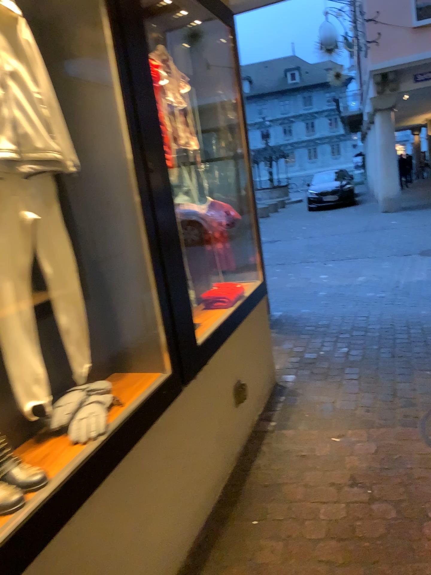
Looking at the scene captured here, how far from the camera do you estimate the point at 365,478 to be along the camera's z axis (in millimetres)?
2006

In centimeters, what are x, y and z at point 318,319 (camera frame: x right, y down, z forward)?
(94, 34, 428)

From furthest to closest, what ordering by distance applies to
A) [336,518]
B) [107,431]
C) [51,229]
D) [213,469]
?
[213,469] > [336,518] > [51,229] > [107,431]

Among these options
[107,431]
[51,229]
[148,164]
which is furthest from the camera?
[148,164]

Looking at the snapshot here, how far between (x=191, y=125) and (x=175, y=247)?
1017mm

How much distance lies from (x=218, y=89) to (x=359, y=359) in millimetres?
2398

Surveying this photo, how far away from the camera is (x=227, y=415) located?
7.16 ft

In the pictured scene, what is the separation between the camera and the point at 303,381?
10.0 ft

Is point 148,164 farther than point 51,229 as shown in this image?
Yes

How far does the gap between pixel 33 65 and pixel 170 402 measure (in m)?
1.18

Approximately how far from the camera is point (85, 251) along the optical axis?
1.59m

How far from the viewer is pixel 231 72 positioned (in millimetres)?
4105

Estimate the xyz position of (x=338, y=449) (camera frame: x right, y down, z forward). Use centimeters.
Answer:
(59, 80, 225)

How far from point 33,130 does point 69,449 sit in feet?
2.94

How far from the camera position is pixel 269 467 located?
2195 millimetres

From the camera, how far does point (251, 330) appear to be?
2523mm

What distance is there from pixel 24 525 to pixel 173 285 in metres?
0.93

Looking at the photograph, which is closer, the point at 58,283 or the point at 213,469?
the point at 58,283

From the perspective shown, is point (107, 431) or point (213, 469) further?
point (213, 469)

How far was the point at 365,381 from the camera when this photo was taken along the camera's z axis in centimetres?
291

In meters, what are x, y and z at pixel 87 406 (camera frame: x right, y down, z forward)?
(-0.38, 0.38, 1.44)

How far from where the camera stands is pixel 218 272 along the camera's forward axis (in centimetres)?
292

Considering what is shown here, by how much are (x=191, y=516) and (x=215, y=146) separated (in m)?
3.00
